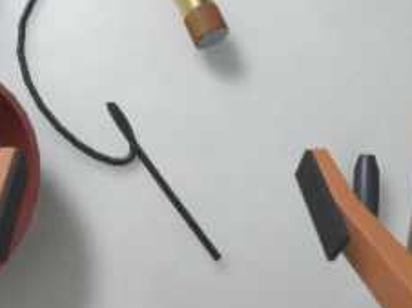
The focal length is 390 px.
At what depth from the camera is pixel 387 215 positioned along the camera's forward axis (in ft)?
0.63

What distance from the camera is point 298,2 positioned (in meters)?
0.21

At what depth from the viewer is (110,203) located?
174 millimetres

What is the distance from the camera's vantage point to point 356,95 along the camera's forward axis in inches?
8.08

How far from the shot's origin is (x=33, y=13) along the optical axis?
0.19 m

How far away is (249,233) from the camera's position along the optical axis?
181mm

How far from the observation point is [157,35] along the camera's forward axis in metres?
0.20
